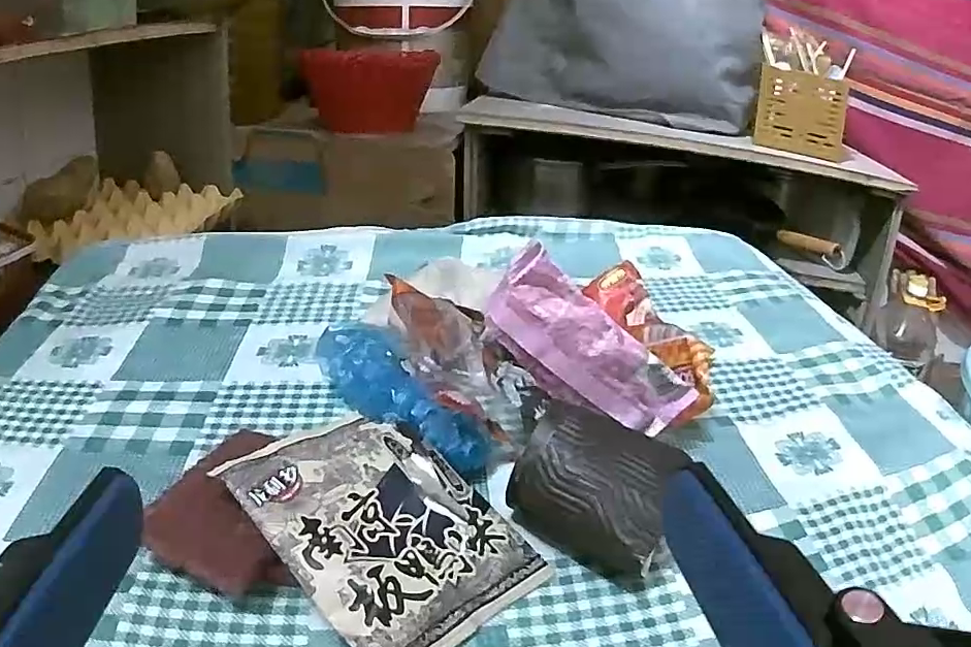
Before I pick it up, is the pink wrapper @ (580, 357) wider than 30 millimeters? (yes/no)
yes

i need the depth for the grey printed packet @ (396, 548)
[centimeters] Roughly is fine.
It's 24 centimeters away.

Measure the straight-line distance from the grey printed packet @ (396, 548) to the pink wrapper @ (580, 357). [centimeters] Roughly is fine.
About 12 centimeters.

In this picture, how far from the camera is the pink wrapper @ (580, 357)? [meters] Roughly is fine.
0.29 meters from the camera.

